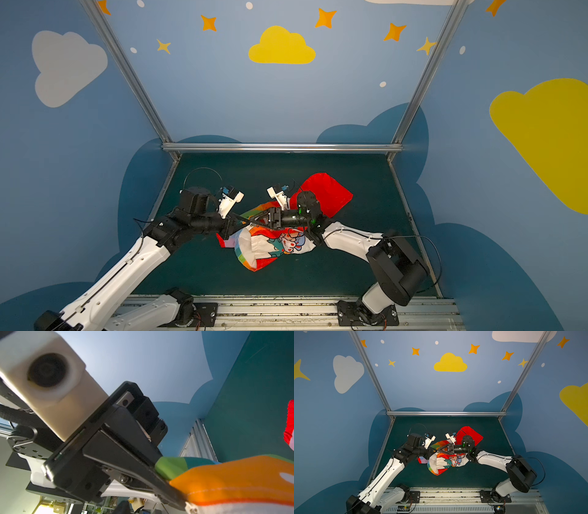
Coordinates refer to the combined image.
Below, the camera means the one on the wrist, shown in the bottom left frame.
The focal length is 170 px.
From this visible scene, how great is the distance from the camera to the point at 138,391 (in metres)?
0.174

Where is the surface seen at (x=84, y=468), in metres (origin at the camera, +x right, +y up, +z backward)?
(-0.048, -0.034, -0.147)

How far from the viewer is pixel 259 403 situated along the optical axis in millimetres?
351

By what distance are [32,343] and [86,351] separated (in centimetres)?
56.3

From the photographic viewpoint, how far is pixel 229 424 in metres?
0.448

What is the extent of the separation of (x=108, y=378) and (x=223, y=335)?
1.412 feet

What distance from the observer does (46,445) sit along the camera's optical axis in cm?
25.1

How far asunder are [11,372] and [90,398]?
0.067 meters

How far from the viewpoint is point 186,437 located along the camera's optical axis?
2.475ft

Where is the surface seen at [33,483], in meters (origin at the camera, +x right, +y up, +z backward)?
(-0.208, -0.107, -0.367)

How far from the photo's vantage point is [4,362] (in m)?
0.083

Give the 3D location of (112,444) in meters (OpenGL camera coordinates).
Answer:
(-0.025, -0.015, -0.133)

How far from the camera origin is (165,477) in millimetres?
111

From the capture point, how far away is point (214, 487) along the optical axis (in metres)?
0.086

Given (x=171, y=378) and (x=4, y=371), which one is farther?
(x=171, y=378)

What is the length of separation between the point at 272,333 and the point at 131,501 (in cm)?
86.1

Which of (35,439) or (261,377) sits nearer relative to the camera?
(35,439)

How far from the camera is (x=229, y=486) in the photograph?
0.267ft

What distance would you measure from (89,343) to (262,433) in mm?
569

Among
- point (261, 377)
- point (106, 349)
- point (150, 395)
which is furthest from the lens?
point (150, 395)

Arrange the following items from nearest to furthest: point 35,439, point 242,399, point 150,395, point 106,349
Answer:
point 35,439
point 242,399
point 106,349
point 150,395

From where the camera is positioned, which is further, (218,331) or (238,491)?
(218,331)

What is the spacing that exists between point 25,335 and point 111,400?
3.27 inches
